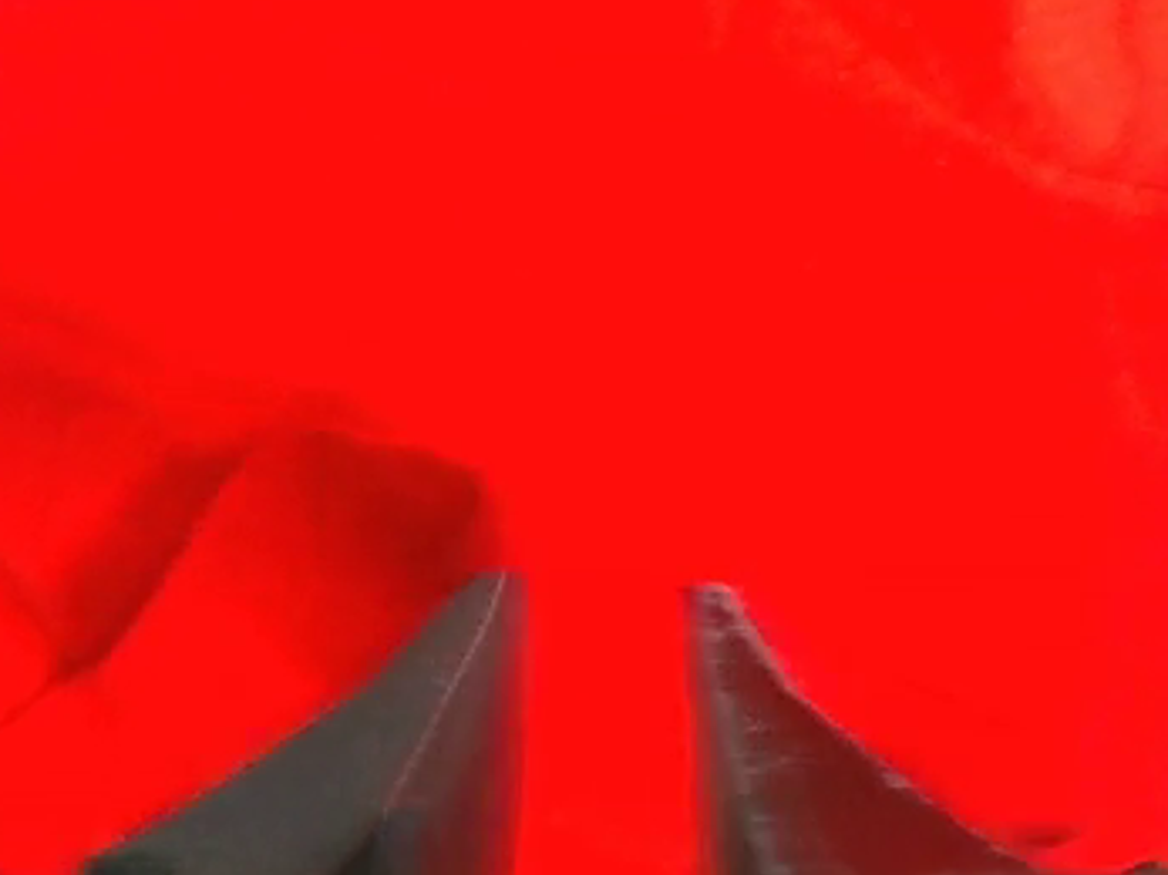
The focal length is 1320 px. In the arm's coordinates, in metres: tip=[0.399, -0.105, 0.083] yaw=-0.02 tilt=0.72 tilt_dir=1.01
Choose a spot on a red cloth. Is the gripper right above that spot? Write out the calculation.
Red cloth: pixel (722, 82)
Where the gripper would land: (435, 447)
Error right in the image ≈ 0.050 m
Error up in the image ≈ 0.057 m
Image right, in the arm's axes = (cos(yaw), sin(yaw)) = (cos(-0.02), sin(-0.02)) = (1.000, -0.020)
Image up, in the arm's axes = (-sin(yaw), cos(yaw)) = (0.020, 1.000)
Move = error right · image right + error up · image up = 0.050 · (1.000, -0.020) + 0.057 · (0.020, 1.000) = (0.051, 0.056) m
New position = tip + move = (0.399, -0.105) + (0.051, 0.056) = (0.450, -0.049) m
Length of the move = √(0.051² + 0.056²) = 0.076 m
Lined up (within 0.02 m)? 0.076 ≥ 0.02, so no
